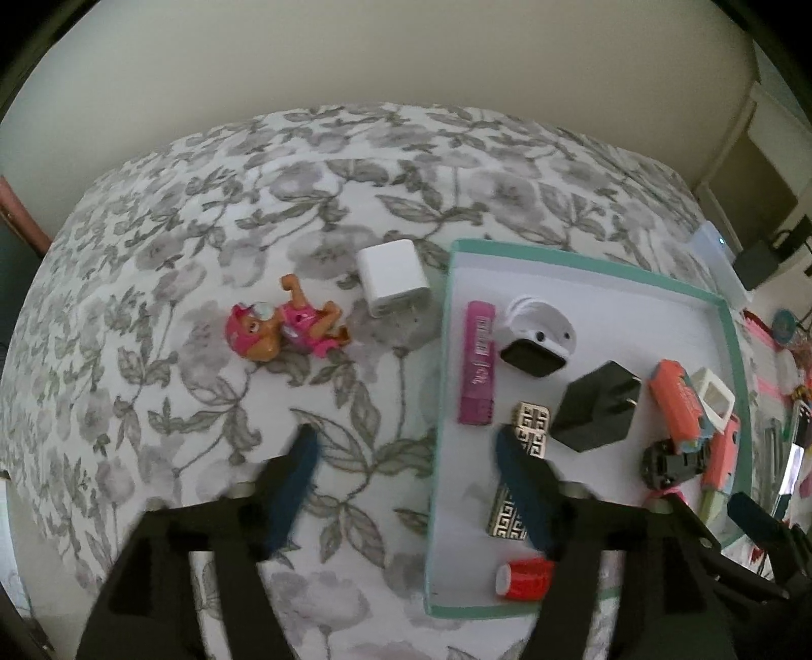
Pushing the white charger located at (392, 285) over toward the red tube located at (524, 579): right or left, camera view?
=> right
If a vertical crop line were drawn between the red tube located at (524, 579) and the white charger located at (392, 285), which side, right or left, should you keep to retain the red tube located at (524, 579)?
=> right
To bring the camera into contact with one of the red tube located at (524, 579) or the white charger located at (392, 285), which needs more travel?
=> the white charger
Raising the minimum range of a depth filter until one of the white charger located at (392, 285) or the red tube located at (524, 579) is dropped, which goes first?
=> the red tube
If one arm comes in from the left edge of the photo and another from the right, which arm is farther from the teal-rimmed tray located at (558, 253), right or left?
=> left
